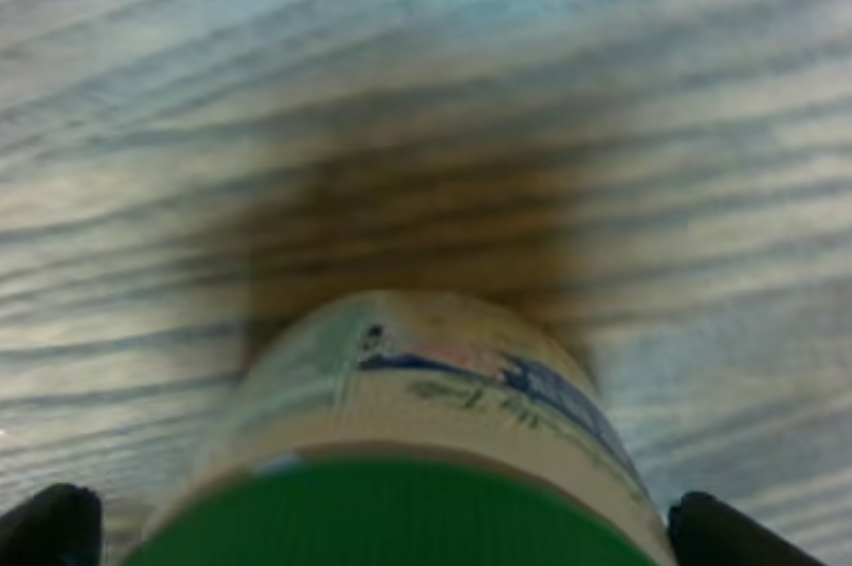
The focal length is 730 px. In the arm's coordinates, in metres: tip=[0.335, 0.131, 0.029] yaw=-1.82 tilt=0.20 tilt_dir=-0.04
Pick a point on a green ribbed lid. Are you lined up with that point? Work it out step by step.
Green ribbed lid: pixel (351, 562)
Going straight down, the gripper lands at: (396, 406)
Offset right in the picture ≈ -0.001 m
Offset up in the picture ≈ 0.017 m (measured in the arm's xy plane; from this camera angle, the point appears below the landing spot)
Picture right, in the arm's axes = (cos(yaw), sin(yaw)) = (cos(-1.82), sin(-1.82)) = (-0.247, -0.969)
Picture up, in the arm's axes = (-sin(yaw), cos(yaw)) = (0.969, -0.247)
Move = offset right × picture right + offset up × picture up = -0.001 × (-0.247, -0.969) + 0.017 × (0.969, -0.247) = (0.017, -0.003) m
Target = tip + move = (0.335, 0.131) + (0.017, -0.003) = (0.352, 0.128) m
Length of the move = √(0.017² + (-0.003)²) = 0.017 m
Lined up (within 0.02 m)? 0.017 < 0.02, so yes
